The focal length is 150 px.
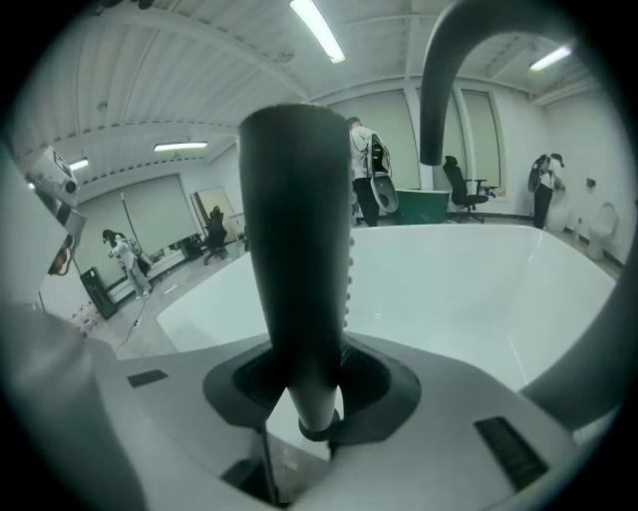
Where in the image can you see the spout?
(449, 81)

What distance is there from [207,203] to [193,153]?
1.438 metres

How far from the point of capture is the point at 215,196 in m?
3.733

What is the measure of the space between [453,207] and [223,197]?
18.499 ft

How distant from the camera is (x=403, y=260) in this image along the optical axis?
579 mm

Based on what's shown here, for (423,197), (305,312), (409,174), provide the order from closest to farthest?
(305,312), (423,197), (409,174)

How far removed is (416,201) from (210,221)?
13.332 ft

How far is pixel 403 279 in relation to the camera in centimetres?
59.0

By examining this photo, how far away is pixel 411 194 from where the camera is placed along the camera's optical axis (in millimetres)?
1909

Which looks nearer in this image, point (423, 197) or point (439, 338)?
point (439, 338)

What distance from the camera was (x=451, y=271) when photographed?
1.628 ft

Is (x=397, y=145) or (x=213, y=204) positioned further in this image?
(x=213, y=204)

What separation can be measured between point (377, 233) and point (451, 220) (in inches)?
99.56

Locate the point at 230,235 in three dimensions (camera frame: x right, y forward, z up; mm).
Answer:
(-2434, 3889, 650)

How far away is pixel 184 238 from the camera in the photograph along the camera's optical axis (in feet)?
11.119

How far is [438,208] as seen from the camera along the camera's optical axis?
1.874 metres

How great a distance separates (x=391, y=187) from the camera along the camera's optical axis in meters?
1.495

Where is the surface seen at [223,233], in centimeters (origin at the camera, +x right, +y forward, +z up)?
(-223.7, 325.6, 60.1)
